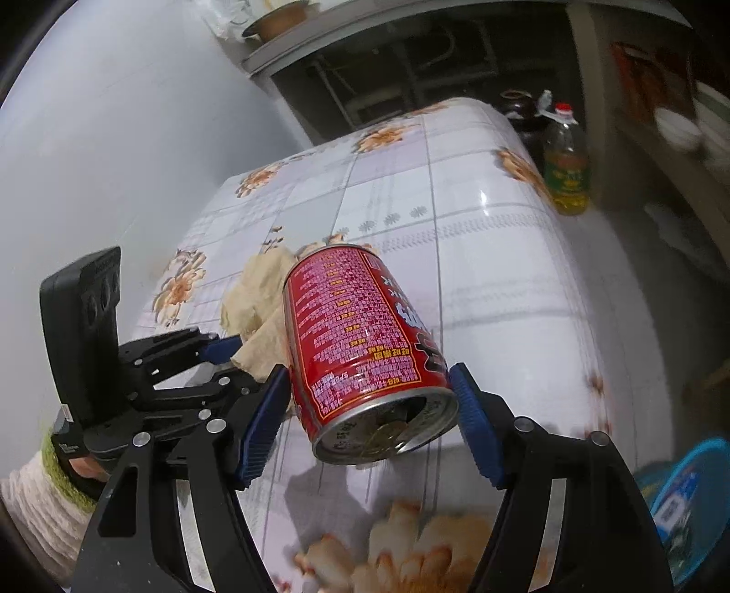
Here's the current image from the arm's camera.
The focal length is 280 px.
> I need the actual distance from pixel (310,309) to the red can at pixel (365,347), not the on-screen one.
Estimated: 3.1 cm.
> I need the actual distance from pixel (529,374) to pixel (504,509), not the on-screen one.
Estimated: 8.5 cm.
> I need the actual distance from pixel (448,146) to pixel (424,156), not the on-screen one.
Estimated: 3.2 cm.
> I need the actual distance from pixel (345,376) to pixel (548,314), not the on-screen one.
Estimated: 11.4 cm.
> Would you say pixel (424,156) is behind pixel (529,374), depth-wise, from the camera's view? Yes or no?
yes
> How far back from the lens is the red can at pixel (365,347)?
Looks like 8.9 cm.
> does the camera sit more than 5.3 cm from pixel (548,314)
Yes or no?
yes
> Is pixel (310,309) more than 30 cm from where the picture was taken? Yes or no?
no
